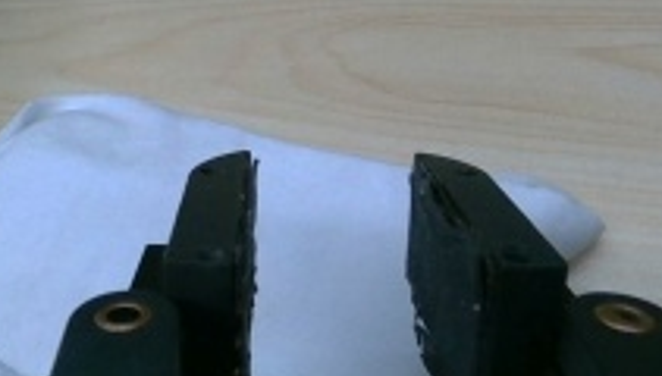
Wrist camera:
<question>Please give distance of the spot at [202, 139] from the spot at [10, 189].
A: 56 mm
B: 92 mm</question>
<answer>A: 56 mm</answer>
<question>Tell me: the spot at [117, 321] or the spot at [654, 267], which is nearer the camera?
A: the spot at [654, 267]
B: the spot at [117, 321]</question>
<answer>B: the spot at [117, 321]</answer>
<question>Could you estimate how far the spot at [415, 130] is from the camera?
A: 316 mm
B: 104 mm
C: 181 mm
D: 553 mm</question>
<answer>C: 181 mm</answer>
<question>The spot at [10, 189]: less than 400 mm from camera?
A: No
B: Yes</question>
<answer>B: Yes</answer>
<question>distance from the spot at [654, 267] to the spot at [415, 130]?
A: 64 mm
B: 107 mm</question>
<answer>A: 64 mm</answer>
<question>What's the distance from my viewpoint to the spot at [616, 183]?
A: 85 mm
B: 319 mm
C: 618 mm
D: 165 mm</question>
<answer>D: 165 mm</answer>
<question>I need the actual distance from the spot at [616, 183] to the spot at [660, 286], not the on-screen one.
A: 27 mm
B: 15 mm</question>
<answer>A: 27 mm</answer>
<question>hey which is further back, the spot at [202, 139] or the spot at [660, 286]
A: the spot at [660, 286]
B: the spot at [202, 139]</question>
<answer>B: the spot at [202, 139]</answer>
